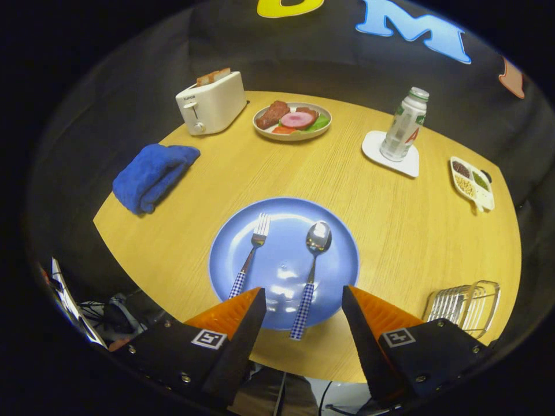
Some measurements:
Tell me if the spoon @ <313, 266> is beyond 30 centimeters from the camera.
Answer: no
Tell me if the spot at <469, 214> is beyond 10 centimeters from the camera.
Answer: yes
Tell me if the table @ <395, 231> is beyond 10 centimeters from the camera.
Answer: yes
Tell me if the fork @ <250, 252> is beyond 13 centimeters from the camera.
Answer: yes
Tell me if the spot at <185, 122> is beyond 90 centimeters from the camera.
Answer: no
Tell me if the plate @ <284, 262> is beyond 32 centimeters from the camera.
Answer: no
